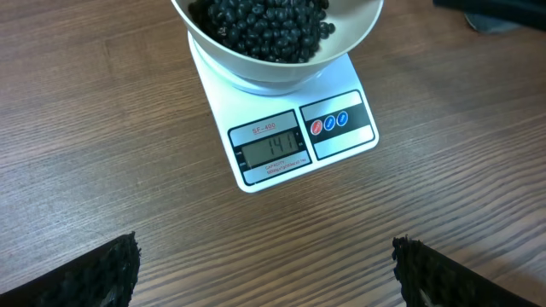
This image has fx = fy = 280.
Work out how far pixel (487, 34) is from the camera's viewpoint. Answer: 354 mm.
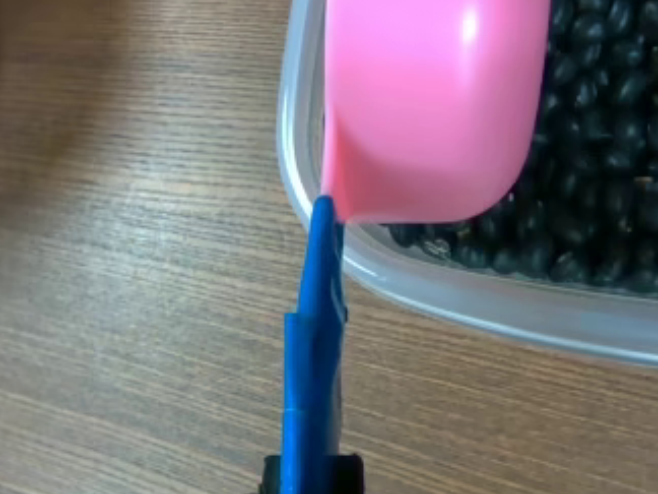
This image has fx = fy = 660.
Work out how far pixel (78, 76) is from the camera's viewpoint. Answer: 264 mm.
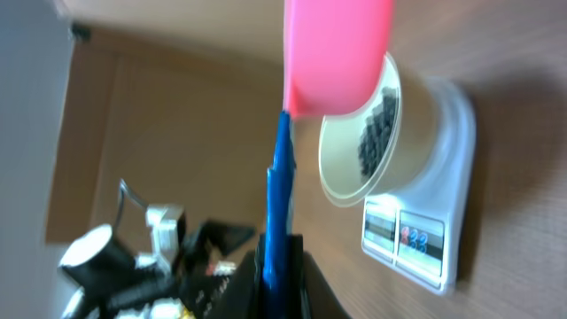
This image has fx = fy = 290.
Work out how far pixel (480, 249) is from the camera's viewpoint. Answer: 262 mm.
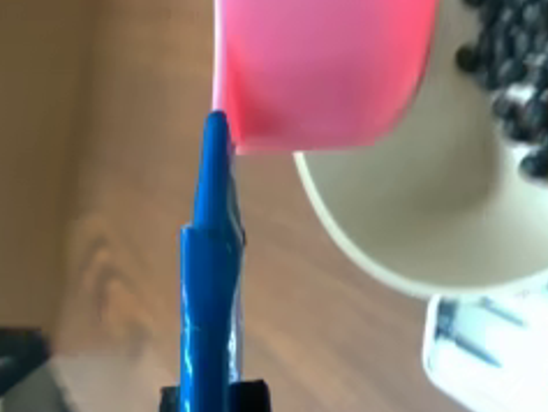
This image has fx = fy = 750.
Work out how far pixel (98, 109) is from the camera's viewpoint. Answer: 853 mm.
